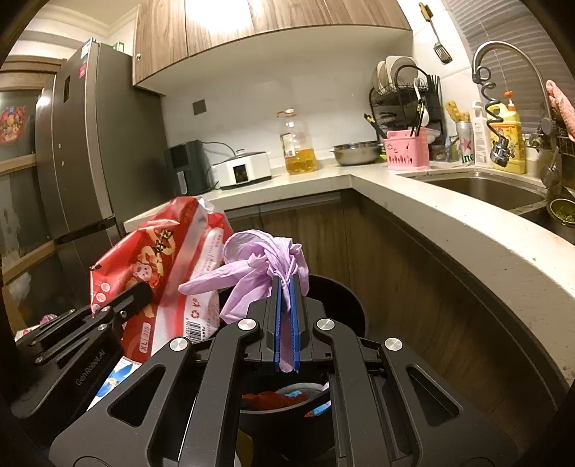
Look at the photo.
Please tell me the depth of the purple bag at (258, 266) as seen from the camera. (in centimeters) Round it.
About 13cm from the camera.

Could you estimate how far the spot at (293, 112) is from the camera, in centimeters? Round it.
Approximately 96cm.

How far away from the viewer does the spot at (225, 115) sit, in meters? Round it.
Looks like 1.16m.

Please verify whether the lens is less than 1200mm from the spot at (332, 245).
yes

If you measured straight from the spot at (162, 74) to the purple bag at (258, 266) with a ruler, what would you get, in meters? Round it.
Roughly 1.25m in a straight line.

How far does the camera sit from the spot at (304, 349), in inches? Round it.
Depth: 3in.

